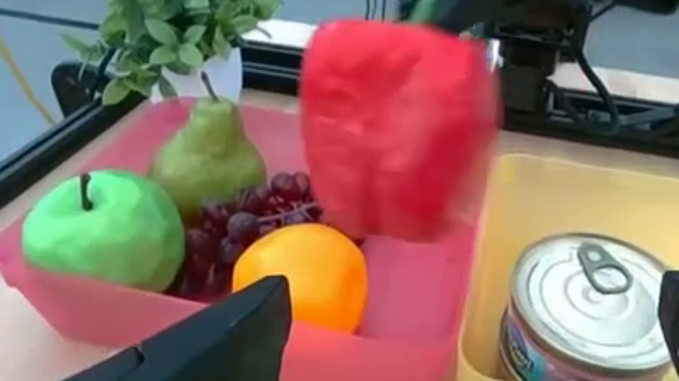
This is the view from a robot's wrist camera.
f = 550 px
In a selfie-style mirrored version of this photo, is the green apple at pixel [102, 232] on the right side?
yes
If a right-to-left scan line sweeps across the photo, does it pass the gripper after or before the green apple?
before
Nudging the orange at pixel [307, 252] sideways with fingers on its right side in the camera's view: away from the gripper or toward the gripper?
away from the gripper
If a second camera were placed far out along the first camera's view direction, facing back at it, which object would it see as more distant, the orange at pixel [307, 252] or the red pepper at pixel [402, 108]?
the red pepper
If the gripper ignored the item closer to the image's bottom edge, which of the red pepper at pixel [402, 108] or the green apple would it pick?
the red pepper
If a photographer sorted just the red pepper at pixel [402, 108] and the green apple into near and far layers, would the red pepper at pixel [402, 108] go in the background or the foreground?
the foreground
